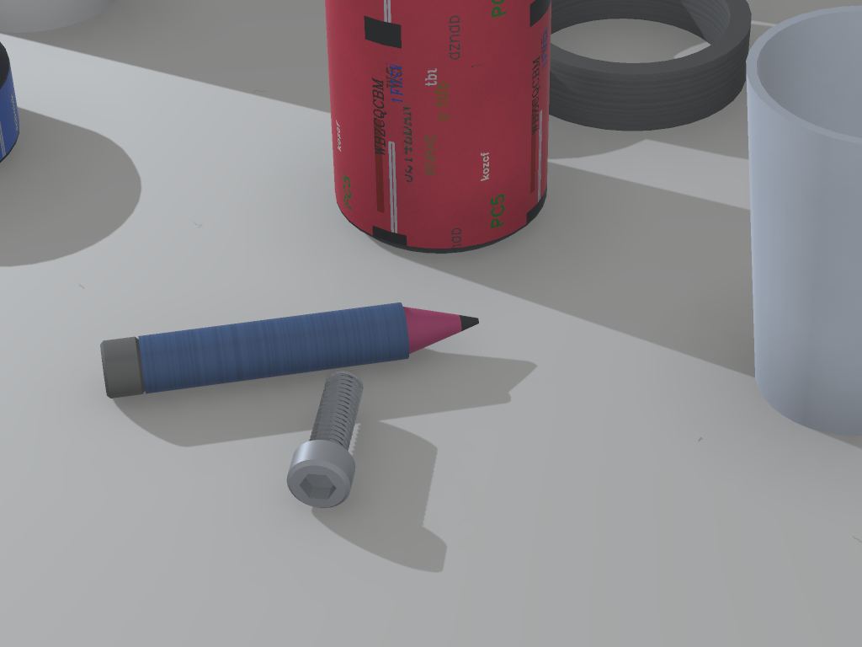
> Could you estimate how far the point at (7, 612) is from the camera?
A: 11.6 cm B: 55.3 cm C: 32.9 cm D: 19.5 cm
B
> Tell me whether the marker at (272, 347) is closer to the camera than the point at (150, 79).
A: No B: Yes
B
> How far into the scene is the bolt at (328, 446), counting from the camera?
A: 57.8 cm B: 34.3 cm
A
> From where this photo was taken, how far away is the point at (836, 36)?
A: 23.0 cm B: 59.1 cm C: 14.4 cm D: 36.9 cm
B
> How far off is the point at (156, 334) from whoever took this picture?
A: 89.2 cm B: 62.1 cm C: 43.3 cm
B
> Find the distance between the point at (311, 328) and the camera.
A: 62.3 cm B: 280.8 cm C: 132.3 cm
A
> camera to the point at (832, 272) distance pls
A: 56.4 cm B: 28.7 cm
A
